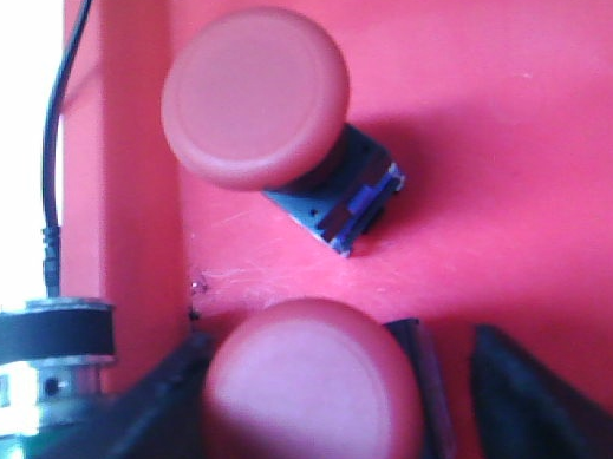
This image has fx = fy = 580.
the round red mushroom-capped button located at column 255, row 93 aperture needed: 38 millimeters
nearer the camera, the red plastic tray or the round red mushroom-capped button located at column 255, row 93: The round red mushroom-capped button
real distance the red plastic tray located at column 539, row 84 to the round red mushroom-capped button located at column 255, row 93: 108 millimeters
